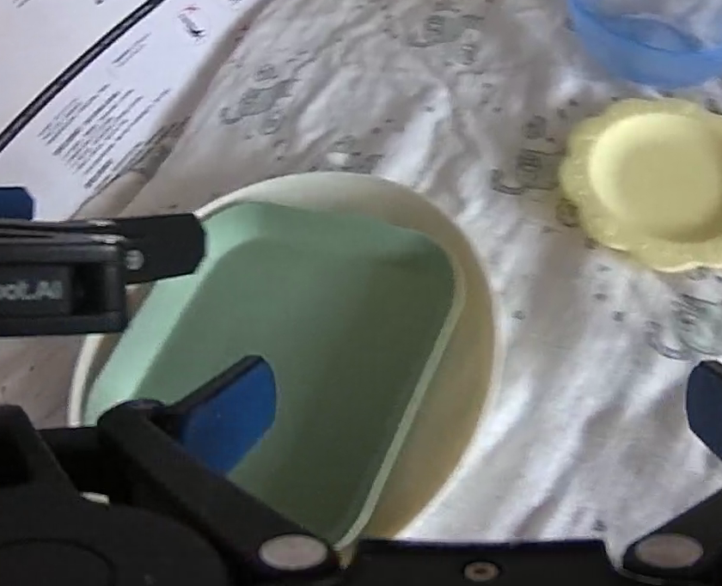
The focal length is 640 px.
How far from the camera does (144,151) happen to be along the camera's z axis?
0.410 metres

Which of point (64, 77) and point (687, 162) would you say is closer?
point (687, 162)

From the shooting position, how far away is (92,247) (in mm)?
145

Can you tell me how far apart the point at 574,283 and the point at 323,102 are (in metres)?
0.188

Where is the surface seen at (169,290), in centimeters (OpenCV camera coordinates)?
(-8.8, 0.1, 28.4)

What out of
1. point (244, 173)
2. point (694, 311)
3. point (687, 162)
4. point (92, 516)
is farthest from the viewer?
point (244, 173)

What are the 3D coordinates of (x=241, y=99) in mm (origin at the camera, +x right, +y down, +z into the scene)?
(-77, -117, 380)

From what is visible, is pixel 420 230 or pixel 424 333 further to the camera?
pixel 420 230

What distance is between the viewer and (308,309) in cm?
26.0

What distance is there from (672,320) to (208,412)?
176mm

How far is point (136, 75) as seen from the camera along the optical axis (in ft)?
1.355

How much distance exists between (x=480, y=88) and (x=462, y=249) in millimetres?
125

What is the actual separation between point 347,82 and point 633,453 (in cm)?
25.8

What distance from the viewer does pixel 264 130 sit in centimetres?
35.6

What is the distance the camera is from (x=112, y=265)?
0.496 feet

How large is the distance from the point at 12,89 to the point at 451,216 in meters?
0.312

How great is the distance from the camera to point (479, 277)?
0.227 meters

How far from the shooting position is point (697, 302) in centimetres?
21.4

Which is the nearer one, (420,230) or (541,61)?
(420,230)

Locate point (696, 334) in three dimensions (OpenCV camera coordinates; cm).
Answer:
(12.0, 1.8, 20.8)

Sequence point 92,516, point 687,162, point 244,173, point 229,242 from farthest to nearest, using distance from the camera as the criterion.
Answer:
point 244,173 > point 229,242 > point 687,162 > point 92,516

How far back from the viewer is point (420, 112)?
317 millimetres

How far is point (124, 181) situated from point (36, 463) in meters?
0.352
